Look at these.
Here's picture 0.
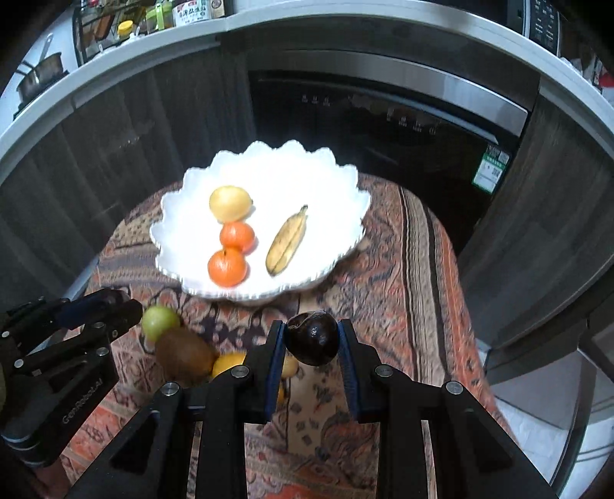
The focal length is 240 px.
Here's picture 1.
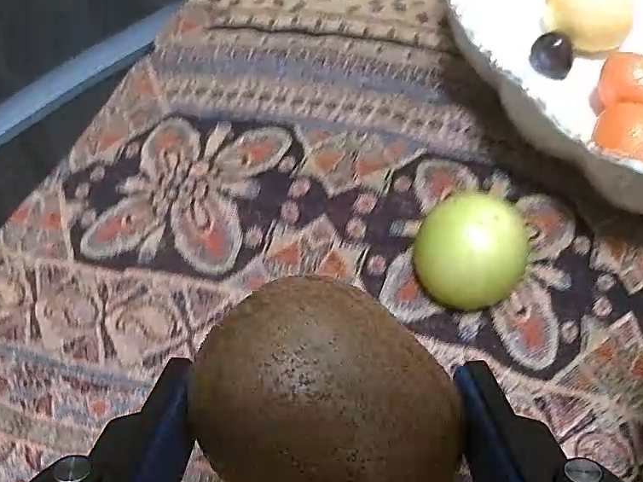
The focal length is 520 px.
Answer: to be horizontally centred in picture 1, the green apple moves left.
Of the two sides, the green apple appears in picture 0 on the left.
